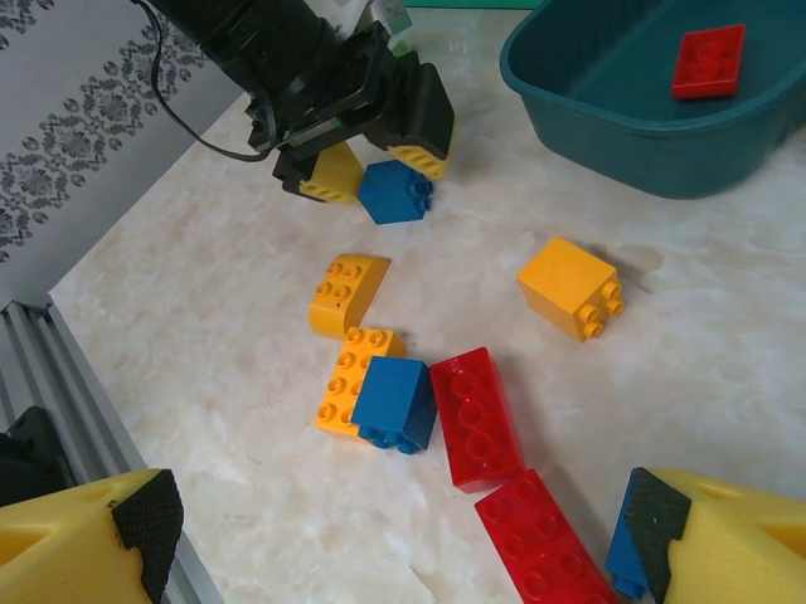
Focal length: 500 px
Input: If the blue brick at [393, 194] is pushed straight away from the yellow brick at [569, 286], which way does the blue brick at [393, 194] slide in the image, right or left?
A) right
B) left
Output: B)
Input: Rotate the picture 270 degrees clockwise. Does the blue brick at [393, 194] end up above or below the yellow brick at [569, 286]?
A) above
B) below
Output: B)
